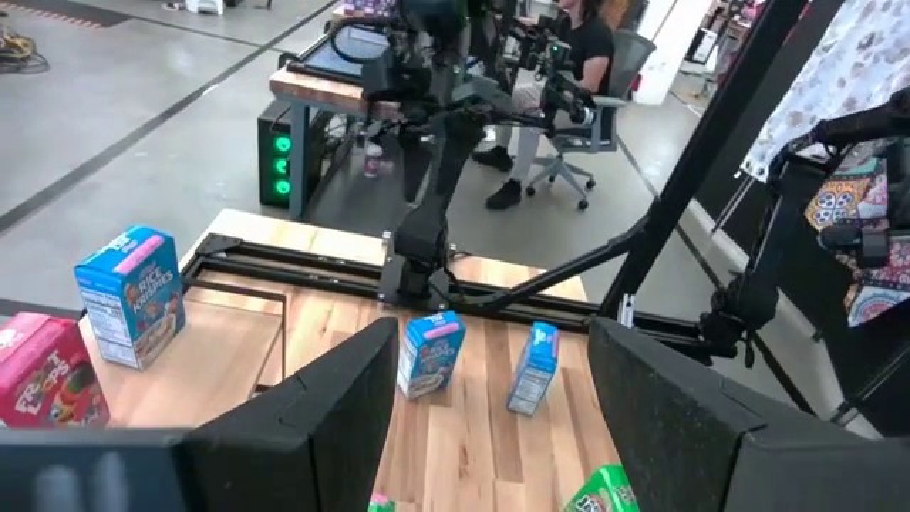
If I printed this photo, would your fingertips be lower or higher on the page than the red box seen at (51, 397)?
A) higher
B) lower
A) higher
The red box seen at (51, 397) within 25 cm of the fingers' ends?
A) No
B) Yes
A) No
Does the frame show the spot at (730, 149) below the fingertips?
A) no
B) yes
A) no
